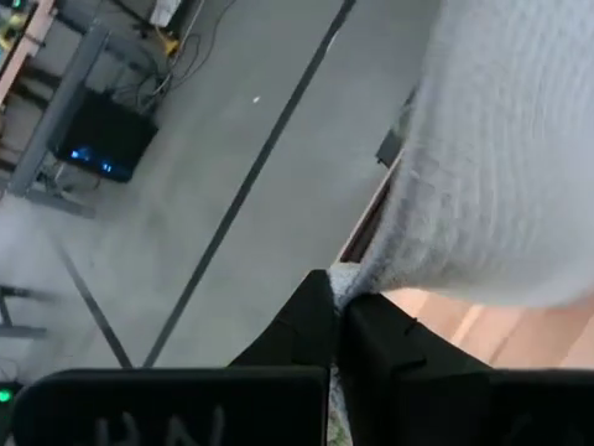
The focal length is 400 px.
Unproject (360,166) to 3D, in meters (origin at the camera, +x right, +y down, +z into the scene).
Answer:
(0.262, -0.231, 1.653)

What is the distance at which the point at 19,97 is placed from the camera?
254.5 cm

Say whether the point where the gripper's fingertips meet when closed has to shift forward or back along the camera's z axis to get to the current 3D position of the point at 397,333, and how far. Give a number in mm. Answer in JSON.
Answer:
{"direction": "back", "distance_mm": 39}

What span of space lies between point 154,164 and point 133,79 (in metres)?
0.756

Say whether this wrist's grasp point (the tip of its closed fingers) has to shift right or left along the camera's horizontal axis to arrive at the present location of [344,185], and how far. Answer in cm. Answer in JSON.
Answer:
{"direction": "right", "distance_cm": 18.8}

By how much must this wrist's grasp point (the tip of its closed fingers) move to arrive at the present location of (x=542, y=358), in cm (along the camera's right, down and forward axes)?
(22.7, 11.0, 27.2)

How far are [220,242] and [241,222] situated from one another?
0.156 metres

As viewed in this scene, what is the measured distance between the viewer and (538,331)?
0.390 metres

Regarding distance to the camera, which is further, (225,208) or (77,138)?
(77,138)

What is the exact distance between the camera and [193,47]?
2.765 metres

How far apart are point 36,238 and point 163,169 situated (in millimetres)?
1633

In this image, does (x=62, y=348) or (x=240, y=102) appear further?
(x=62, y=348)

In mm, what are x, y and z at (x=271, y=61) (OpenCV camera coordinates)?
(-140, -889, 2209)

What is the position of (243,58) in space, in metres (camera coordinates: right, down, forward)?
(-0.320, -0.972, 2.375)

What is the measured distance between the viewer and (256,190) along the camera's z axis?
1970mm

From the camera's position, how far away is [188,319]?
1976mm

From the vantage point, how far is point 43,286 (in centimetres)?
299.9

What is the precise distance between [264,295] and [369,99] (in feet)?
3.158

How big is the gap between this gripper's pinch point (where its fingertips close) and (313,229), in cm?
158.7

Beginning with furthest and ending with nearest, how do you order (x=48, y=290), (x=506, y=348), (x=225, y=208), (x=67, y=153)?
(x=48, y=290) → (x=67, y=153) → (x=225, y=208) → (x=506, y=348)

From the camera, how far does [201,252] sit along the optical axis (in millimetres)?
2066

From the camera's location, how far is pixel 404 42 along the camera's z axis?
5.677 feet

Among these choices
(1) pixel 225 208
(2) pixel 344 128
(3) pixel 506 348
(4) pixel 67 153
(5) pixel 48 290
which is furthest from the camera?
(5) pixel 48 290

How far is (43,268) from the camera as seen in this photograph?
3.088 meters

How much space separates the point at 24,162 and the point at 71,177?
0.398 metres

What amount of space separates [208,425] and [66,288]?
322.7 centimetres

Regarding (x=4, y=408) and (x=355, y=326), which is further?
(x=4, y=408)
